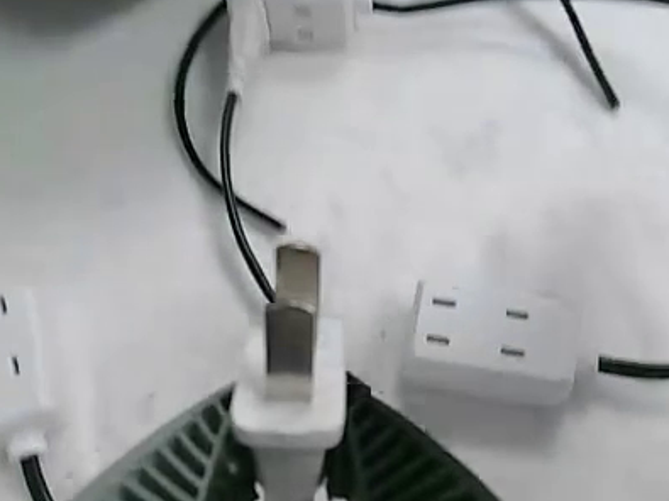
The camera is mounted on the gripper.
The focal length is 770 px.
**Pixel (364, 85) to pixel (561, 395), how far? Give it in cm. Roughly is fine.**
They're about 12 centimetres apart.

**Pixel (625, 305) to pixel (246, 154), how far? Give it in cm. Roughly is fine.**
They're about 13 centimetres apart.

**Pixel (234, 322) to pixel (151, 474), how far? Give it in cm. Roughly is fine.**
They're about 13 centimetres apart.

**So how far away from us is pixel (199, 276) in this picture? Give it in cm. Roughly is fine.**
It's roughly 24 centimetres from the lens.

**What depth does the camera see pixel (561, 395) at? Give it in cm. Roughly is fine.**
About 22 centimetres.

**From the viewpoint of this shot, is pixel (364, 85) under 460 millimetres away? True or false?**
True

